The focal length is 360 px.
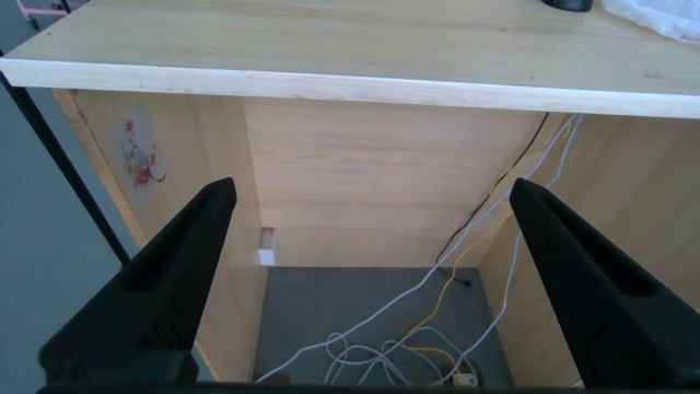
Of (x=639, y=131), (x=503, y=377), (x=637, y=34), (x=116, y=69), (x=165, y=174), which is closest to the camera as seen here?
(x=116, y=69)

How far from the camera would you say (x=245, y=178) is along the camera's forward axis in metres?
0.83

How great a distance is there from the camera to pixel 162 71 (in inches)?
8.02

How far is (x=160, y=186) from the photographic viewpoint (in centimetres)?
38.6

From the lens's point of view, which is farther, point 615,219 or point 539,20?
point 615,219

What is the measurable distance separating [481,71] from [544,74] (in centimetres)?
4.2

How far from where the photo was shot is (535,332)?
976mm

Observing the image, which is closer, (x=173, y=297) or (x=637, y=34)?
(x=173, y=297)

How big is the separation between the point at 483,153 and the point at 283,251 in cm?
67.0

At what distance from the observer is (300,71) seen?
208 mm

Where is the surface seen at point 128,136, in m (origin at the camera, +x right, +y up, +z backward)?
(-0.198, 0.061, -0.322)

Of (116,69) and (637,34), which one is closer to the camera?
(116,69)

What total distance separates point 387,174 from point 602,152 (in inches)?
18.78

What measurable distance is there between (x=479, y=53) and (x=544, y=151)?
0.76m

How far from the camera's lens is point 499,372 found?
1.09 meters

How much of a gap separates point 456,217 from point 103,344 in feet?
3.58

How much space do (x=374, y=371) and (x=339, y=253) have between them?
1.217ft

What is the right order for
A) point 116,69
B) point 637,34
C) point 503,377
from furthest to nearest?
point 503,377 > point 637,34 > point 116,69

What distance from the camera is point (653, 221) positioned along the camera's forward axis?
65.3 centimetres

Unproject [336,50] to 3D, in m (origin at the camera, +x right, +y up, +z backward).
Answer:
(-0.009, 0.100, -0.235)

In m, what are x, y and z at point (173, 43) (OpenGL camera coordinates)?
(-0.113, 0.103, -0.230)

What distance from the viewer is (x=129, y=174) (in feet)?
1.06

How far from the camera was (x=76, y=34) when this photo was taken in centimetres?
23.5
